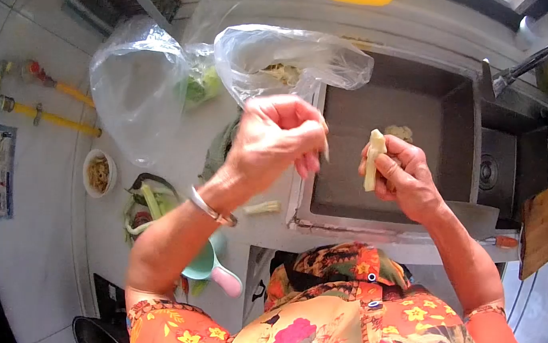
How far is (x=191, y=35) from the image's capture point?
0.471 meters

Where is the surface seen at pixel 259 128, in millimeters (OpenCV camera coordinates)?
(-12, -37, 211)

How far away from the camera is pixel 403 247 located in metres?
0.452

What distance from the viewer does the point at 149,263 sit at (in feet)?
0.766

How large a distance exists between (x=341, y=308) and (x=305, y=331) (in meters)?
0.057

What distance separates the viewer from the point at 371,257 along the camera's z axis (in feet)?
1.252

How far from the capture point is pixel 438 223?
0.244m

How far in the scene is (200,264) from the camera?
0.400 meters

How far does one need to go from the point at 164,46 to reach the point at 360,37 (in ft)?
1.374

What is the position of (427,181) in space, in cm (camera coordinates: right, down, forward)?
(17.2, 1.3, 24.2)

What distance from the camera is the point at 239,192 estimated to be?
0.216 meters

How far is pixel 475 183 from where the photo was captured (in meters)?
0.420

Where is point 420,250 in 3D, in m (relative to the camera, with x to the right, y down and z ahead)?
(0.313, 0.177, 0.448)

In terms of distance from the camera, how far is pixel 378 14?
0.452 meters
